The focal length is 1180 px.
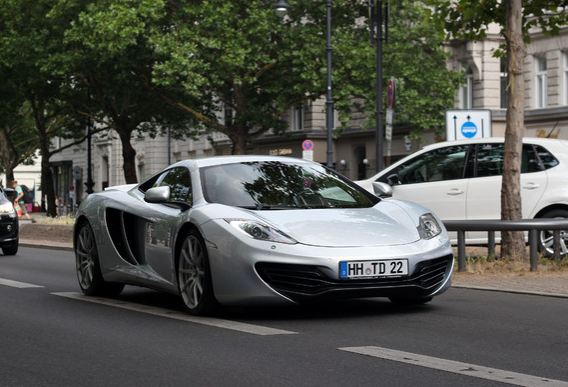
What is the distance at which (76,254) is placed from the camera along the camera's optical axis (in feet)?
38.9

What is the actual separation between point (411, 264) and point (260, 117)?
105ft

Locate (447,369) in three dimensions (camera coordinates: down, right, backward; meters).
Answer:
(0.96, 0.89, -6.40)

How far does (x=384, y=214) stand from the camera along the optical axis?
30.8 feet

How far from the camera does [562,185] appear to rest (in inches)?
618

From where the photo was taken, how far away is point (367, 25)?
1703 inches

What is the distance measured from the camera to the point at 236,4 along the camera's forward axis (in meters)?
39.4

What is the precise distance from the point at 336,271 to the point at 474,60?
3663 cm

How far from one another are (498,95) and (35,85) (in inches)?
703

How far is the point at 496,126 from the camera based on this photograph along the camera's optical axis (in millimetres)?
44302

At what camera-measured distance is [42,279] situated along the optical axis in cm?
1435

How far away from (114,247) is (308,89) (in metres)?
29.1

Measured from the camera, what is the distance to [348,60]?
126 feet

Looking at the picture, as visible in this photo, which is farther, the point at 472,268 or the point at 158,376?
the point at 472,268

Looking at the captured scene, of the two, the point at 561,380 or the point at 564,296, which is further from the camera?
the point at 564,296

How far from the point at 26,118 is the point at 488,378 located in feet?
228

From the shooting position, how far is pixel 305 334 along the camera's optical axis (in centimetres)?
803

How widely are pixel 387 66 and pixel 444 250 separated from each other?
30.8 meters

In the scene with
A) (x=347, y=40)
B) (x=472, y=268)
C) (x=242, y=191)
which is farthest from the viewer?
(x=347, y=40)

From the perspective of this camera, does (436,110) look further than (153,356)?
Yes

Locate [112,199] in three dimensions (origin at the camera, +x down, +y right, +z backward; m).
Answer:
(0.06, -1.61, -11.01)

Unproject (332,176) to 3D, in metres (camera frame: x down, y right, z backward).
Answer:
(-0.15, 0.43, -10.26)

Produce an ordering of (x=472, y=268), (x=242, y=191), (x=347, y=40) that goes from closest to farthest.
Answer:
(x=242, y=191)
(x=472, y=268)
(x=347, y=40)
